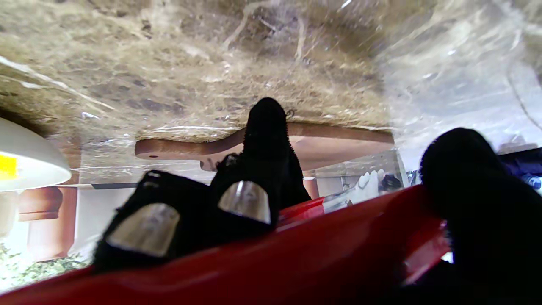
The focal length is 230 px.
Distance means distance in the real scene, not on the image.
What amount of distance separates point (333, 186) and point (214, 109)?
2.801 feet

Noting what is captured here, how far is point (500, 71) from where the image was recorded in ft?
0.547

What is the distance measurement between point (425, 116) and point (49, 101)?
331mm

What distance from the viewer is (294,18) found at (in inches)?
4.08

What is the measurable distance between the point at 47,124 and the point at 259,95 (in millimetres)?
173

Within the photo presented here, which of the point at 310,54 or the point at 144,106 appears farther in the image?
the point at 144,106

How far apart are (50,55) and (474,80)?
27.6cm

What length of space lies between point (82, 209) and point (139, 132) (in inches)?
18.08

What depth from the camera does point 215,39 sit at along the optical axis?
112mm

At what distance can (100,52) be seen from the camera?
112 mm

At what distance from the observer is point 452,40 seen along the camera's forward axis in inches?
5.05

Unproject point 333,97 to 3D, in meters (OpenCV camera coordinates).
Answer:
(0.056, -0.043, 0.184)

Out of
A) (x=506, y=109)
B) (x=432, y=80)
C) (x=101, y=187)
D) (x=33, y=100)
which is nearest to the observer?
(x=33, y=100)

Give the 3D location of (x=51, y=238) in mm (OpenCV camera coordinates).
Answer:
(-460, 189, 495)

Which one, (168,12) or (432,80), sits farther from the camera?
(432,80)

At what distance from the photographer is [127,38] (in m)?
0.106

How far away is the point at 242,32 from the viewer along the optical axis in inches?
4.28

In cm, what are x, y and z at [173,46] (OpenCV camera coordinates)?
(-4.4, -5.2, 11.4)

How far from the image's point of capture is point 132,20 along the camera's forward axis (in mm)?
96

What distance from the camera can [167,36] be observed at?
0.350 feet

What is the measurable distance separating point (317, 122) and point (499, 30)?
13.9cm

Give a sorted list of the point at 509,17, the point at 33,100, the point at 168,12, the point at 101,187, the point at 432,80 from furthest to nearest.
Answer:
1. the point at 101,187
2. the point at 432,80
3. the point at 33,100
4. the point at 509,17
5. the point at 168,12

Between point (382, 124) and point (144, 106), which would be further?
point (382, 124)
